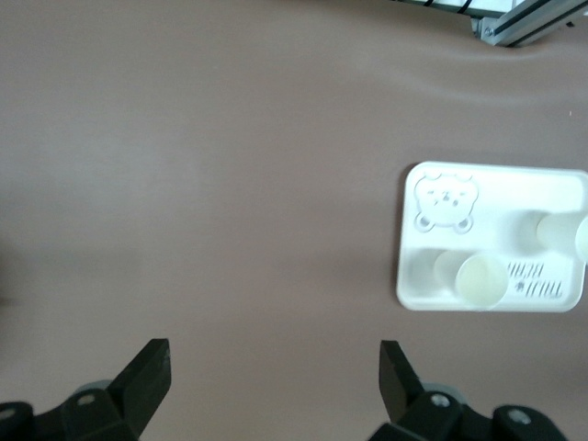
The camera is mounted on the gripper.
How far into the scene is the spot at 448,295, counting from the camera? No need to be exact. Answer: 55 cm
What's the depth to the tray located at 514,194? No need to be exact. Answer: 55 cm
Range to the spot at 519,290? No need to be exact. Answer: 56 cm
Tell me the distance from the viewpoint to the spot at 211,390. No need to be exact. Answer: 53 cm
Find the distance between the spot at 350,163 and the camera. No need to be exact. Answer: 52 cm
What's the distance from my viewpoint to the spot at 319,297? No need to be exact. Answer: 53 cm
